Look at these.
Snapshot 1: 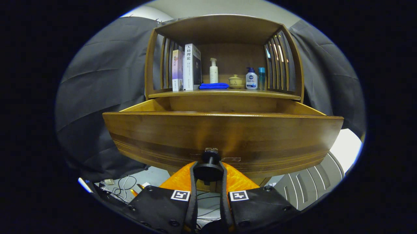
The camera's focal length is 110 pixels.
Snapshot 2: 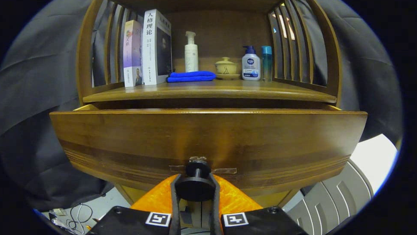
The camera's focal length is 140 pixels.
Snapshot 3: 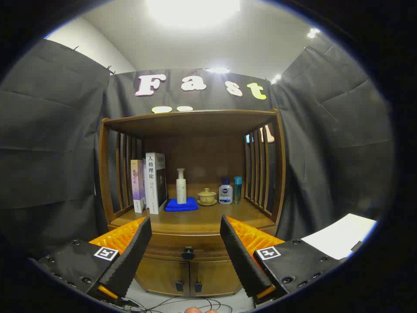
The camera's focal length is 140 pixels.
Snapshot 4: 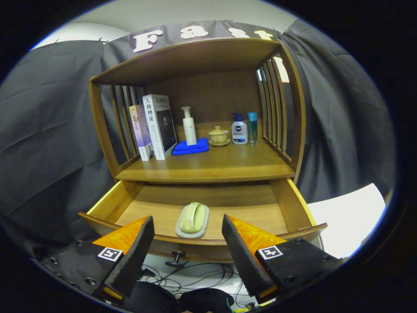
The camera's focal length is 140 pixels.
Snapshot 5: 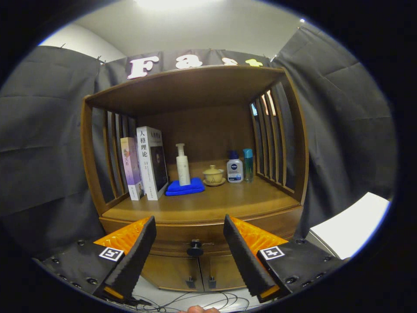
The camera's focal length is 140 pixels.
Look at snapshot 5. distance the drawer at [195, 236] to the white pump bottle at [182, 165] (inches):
12.1
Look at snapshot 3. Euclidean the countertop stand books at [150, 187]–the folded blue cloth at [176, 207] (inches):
5.6
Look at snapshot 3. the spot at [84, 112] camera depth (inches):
27.9
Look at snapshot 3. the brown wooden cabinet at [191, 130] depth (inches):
22.8
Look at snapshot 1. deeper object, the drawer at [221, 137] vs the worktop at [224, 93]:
worktop
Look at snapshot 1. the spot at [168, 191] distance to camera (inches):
2.5
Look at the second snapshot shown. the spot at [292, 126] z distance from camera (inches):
4.9
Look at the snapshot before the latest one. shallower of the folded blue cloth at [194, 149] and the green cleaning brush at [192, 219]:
green cleaning brush
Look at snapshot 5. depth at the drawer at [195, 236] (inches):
10.8
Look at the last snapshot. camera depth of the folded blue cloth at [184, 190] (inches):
18.2
